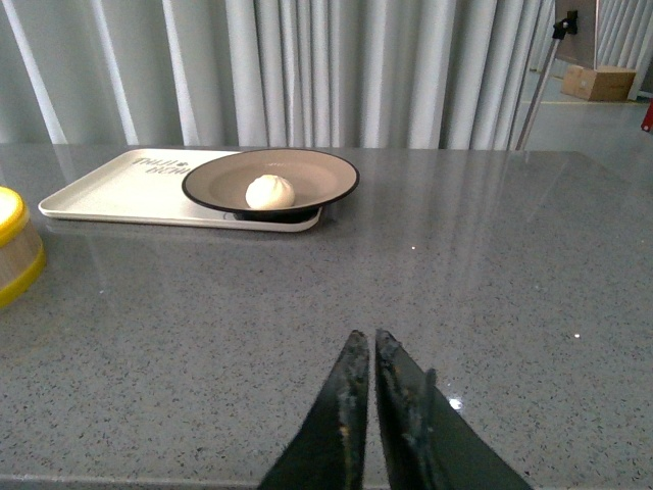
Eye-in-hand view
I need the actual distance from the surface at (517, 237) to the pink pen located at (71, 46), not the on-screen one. The camera can't see the pink pen from here.
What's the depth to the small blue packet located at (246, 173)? I can't find the small blue packet in this picture.
Point to the bun. (270, 190)
